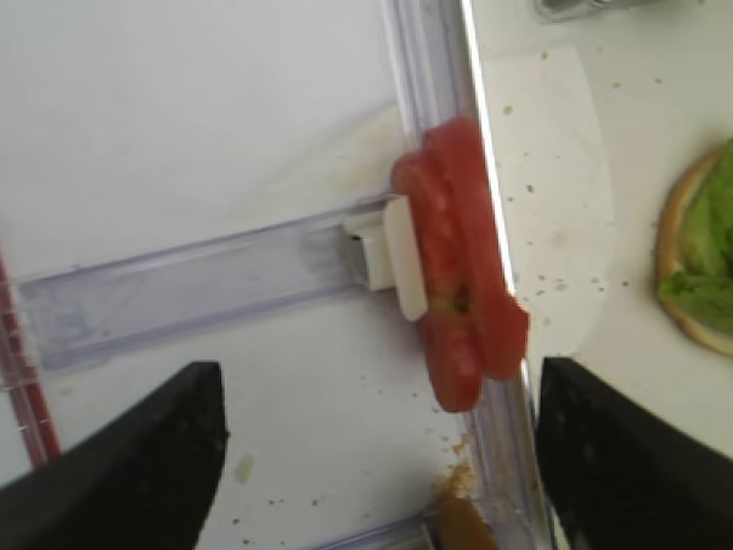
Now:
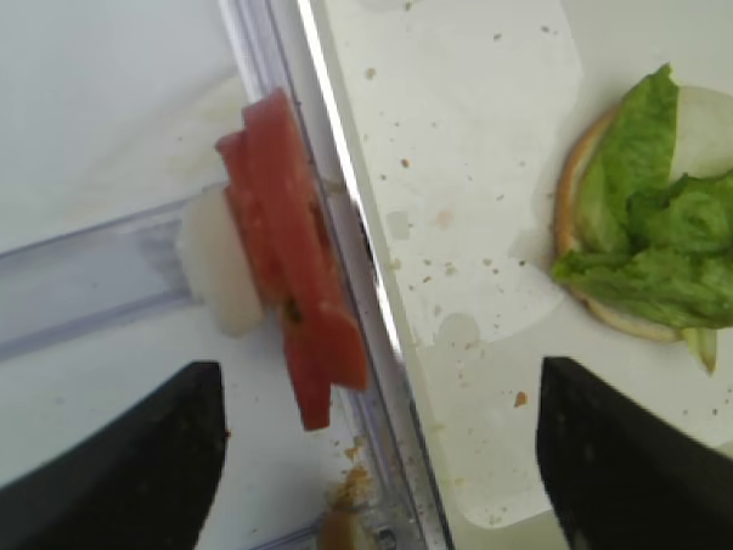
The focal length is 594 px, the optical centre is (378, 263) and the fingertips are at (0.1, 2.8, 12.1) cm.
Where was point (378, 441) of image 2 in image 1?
[484, 439]
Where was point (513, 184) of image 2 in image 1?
[623, 212]
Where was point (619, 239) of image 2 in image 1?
[719, 264]
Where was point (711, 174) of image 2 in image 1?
out of view
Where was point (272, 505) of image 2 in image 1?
[384, 492]
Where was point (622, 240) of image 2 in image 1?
[722, 266]
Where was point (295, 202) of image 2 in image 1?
[486, 206]
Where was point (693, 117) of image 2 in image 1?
out of view
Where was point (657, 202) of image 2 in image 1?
out of view
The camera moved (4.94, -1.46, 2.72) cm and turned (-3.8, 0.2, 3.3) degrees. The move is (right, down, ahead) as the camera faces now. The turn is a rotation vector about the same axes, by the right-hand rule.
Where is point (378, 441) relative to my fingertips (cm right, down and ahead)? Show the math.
Match in image 1: (484, 439)
Lens distortion: small
With the camera's turn undone = (484, 439) rotated by (3.8, -0.2, -3.3) degrees = (489, 391)
Parallax in x = 489 - 378 = 111 px
Pixels from centre = 489 - 378 = 111 px
Depth = (focal length × move right - pixels from centre × move ahead) / parallax = (594 × 4.94 - 111 × 2.72) / 111 = (2934.36 - 301.92) / 111 = 2632.44 / 111 = 23.7 cm
Right of the camera = (x - centre x) × depth / focal length = (378 - 378) × 23.7 / 594 = 0.0 cm
Down from the camera = (y - centre y) × depth / focal length = (441 - 263) × 23.7 / 594 = 7.1 cm
Offset = (right, down, depth) - fingertips = (0.0, 7.1, 23.7) - (0.1, 2.8, 12.1) = (-0.1, 4.3, 11.6) cm
Between the fingers? no
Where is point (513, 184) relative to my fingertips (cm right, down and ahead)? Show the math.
Match in image 1: (623, 212)
Lens distortion: small
With the camera's turn undone = (623, 212) rotated by (3.8, -0.2, -3.3) degrees = (618, 158)
Parallax in x = 618 - 513 = 105 px
Pixels from centre = 618 - 378 = 240 px
Depth = (focal length × move right - pixels from centre × move ahead) / parallax = (594 × 4.94 - 240 × 2.72) / 105 = (2934.36 - 652.8) / 105 = 2281.56 / 105 = 21.7 cm
Right of the camera = (x - centre x) × depth / focal length = (513 - 378) × 21.7 / 594 = 4.9 cm
Down from the camera = (y - centre y) × depth / focal length = (184 - 263) × 21.7 / 594 = -2.9 cm
Offset = (right, down, depth) - fingertips = (4.9, -2.9, 21.7) - (0.1, 2.8, 12.1) = (4.8, -5.7, 9.6) cm
Between the fingers? no
